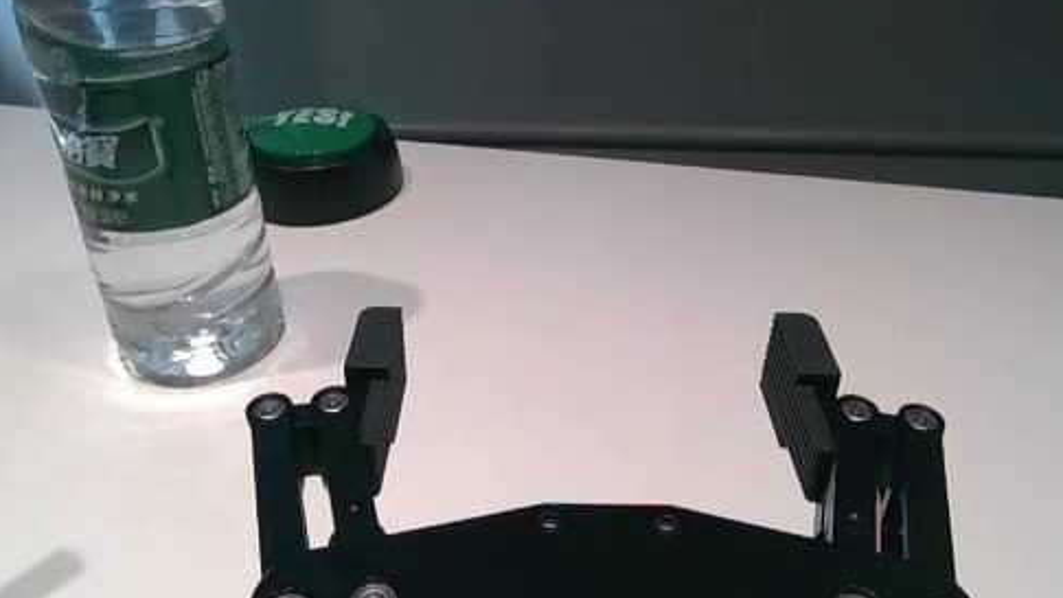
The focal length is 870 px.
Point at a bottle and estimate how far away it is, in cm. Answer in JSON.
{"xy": [132, 53], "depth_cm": 25.4}
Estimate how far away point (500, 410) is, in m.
0.31
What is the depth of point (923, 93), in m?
0.94
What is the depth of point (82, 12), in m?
0.25
